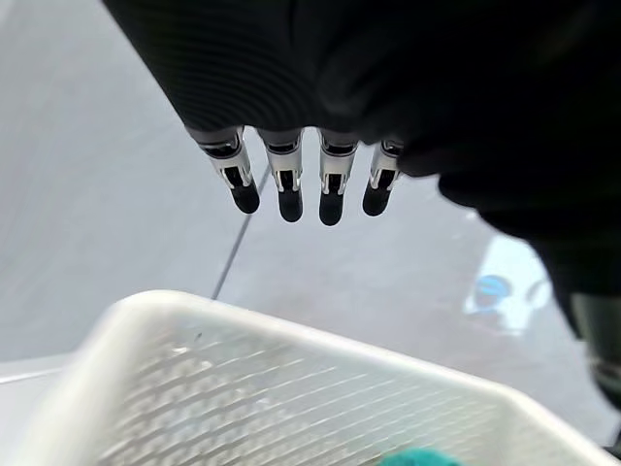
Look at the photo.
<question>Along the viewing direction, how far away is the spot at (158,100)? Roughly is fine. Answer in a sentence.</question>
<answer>In camera coordinates, the spot at (158,100) has a depth of 690 mm.</answer>
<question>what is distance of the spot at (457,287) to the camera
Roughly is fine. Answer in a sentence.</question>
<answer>Seen from the camera, the spot at (457,287) lies at a depth of 512 mm.</answer>
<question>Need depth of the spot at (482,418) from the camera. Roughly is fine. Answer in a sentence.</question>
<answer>The camera sees the spot at (482,418) at a depth of 312 mm.</answer>
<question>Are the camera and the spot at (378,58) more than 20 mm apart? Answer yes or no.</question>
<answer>Yes.</answer>
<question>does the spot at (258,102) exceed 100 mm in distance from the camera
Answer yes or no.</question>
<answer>No.</answer>
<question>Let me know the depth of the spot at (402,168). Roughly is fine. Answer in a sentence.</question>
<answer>The spot at (402,168) is at a depth of 71 mm.</answer>
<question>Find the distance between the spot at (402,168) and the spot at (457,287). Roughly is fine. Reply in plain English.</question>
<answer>Straight-line distance, the spot at (402,168) to the spot at (457,287): 500 mm.</answer>
